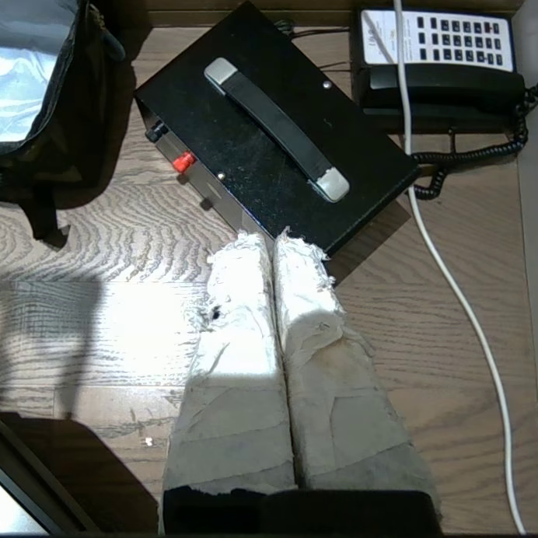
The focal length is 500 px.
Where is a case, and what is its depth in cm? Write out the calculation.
Pixel: (270, 141)
Edges: (184, 49), (359, 230)
Size in pixels = √((359 − 184)² + (230 − 49)²) = 252 px
Actual size ≈ 27.8 cm
Distance from the camera = focal length × actual size ÷ size in pixels = 500 × 27.8 ÷ 252 = 55.2 cm
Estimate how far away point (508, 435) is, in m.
0.631
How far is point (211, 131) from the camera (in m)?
0.535
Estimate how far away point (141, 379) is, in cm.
63.5
